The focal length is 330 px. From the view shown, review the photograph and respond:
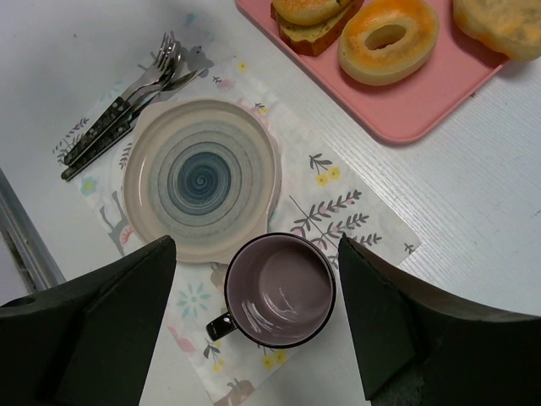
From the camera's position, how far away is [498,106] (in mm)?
320

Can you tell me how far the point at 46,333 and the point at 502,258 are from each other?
0.347 m

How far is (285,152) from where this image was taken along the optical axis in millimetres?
365

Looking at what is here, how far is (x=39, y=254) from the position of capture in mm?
429

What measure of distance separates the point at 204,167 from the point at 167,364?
8.74 inches

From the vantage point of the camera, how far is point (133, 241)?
39.3cm

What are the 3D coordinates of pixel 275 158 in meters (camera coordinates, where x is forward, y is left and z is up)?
(0.348, -0.005, 0.052)

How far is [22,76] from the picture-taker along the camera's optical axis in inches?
19.46

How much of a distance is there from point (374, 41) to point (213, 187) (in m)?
0.227

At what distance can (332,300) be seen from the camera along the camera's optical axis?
9.68 inches

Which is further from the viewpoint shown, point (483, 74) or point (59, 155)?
point (59, 155)

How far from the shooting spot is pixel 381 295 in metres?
0.095

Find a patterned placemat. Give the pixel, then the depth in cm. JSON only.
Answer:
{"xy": [338, 216], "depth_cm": 33.9}

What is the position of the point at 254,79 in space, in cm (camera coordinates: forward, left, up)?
(39.0, 1.9, 15.1)

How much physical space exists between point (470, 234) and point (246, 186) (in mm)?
226

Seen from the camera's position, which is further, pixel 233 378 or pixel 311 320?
pixel 233 378

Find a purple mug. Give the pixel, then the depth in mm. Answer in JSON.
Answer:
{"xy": [281, 292], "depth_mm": 335}

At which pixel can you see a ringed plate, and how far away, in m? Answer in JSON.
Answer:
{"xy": [152, 182], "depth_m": 0.392}

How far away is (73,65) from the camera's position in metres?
0.471

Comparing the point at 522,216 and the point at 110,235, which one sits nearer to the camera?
the point at 522,216
